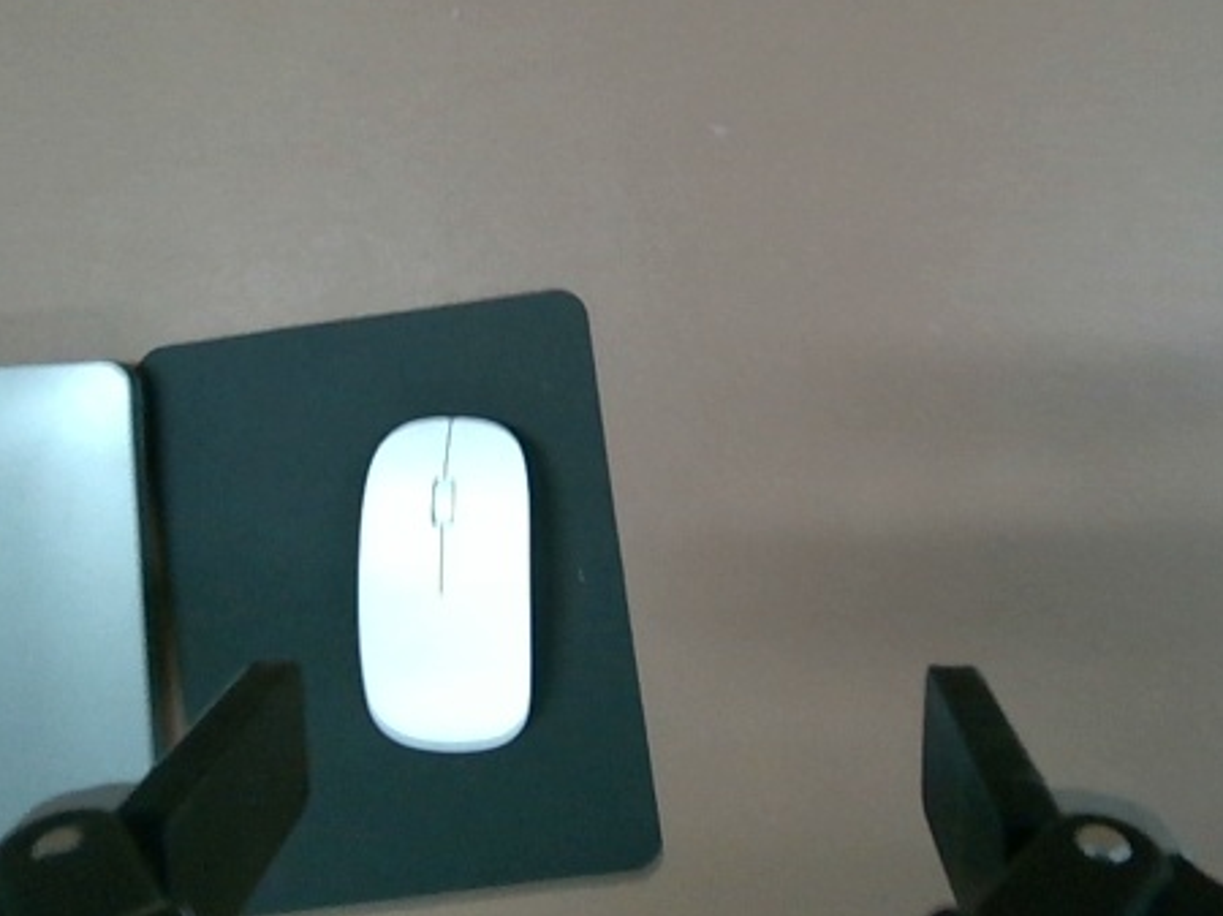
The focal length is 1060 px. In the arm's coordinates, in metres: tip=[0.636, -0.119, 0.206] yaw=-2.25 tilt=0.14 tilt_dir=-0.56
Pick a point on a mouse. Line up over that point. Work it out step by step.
Mouse: pixel (444, 523)
Spot straight below the gripper: (662, 529)
Error right in the image ≈ -0.073 m
Error up in the image ≈ 0.006 m
Image right, in the arm's axes = (cos(yaw), sin(yaw)) = (cos(-2.25), sin(-2.25)) = (-0.628, -0.778)
Image up, in the arm's axes = (-sin(yaw), cos(yaw)) = (0.778, -0.628)
Move = error right × image right + error up × image up = -0.073 × (-0.628, -0.778) + 0.006 × (0.778, -0.628) = (0.051, 0.053) m
Goal = tip + move = (0.636, -0.119) + (0.051, 0.053) = (0.687, -0.066) m
Distance to move = √(0.051² + 0.053²) = 0.074 m
Lined up already (within 0.02 m)? 0.074 ≥ 0.02, so no
